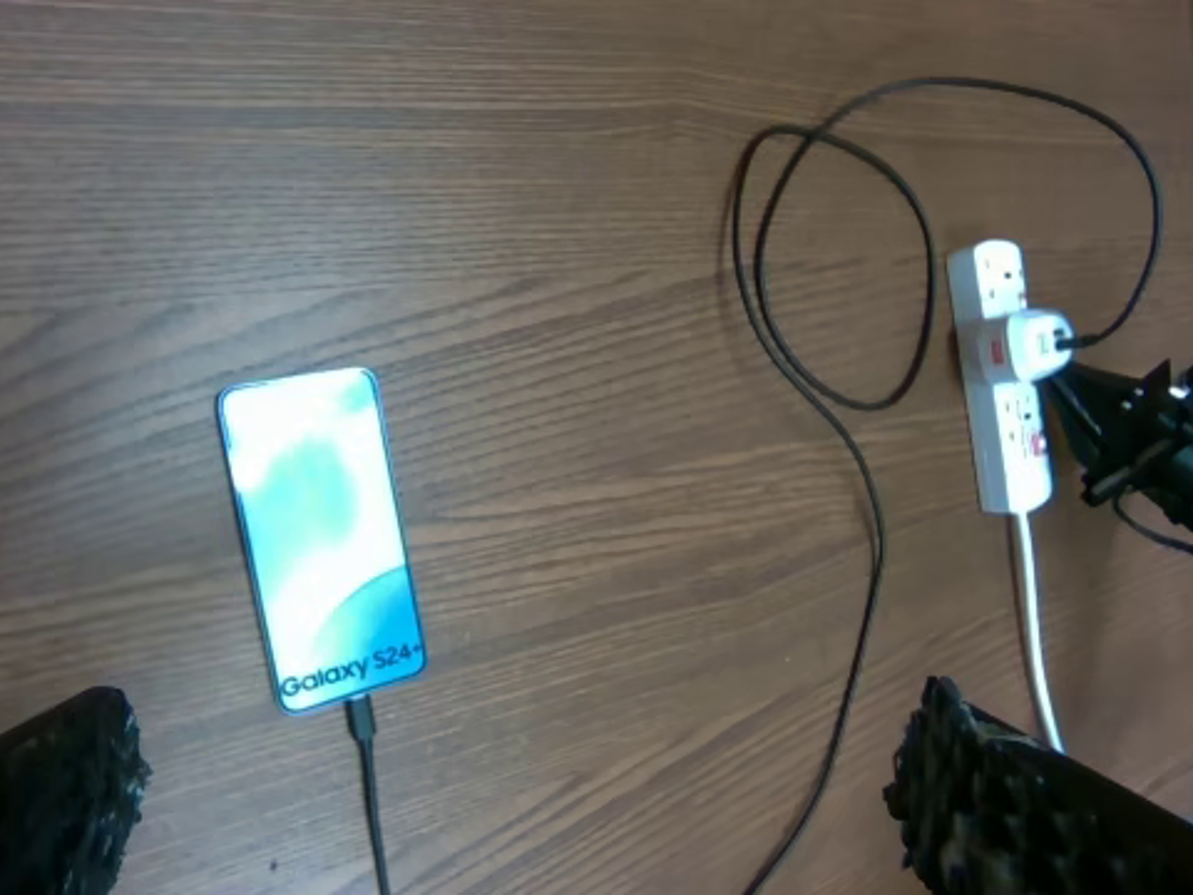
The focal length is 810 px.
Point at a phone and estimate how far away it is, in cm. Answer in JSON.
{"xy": [301, 421], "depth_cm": 38.8}
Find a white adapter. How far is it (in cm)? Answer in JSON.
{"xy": [1010, 336], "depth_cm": 57.3}
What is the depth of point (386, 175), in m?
0.42
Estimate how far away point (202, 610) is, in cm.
37.3
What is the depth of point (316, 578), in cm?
39.0
